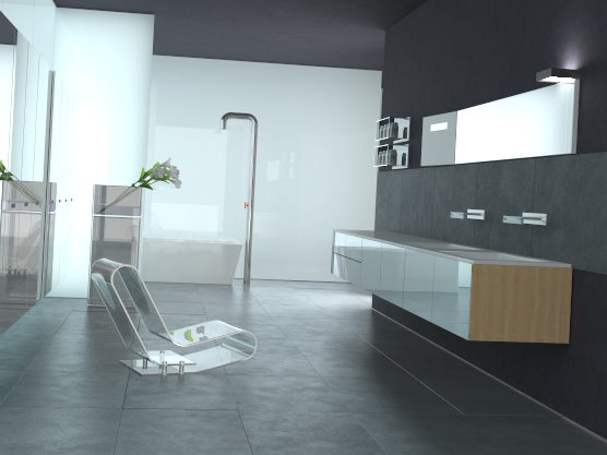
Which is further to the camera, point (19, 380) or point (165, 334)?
point (165, 334)

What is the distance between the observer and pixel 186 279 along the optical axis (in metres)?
15.5

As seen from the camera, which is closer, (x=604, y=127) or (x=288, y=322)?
(x=604, y=127)

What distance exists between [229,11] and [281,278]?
5942mm

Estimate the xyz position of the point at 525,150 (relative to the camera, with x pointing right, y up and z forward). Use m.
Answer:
(1.77, 0.62, 7.71)

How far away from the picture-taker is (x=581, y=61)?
682 centimetres

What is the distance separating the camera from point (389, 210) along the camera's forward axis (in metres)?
12.4

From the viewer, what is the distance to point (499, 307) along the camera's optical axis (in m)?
6.75

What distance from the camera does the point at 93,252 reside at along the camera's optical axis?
11.9 metres

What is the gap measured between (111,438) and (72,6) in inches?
318

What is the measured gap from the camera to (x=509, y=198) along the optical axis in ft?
26.5

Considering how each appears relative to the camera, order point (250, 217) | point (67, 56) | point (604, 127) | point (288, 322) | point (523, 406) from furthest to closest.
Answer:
point (250, 217)
point (67, 56)
point (288, 322)
point (523, 406)
point (604, 127)

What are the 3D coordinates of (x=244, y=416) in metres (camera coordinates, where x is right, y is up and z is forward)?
(-0.39, -1.24, 6.43)

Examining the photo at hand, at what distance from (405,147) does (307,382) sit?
459 cm

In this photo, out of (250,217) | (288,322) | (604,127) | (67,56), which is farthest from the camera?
(250,217)

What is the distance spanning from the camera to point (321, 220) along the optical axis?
17.0 m

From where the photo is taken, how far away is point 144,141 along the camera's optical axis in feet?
41.7

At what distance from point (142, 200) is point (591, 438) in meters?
7.74

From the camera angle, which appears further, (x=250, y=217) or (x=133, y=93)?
(x=250, y=217)

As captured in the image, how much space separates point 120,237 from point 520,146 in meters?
5.78

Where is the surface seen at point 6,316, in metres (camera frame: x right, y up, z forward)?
(-2.20, -0.66, 7.19)

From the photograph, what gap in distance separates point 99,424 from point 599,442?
3145 millimetres

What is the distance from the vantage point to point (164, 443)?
564 cm
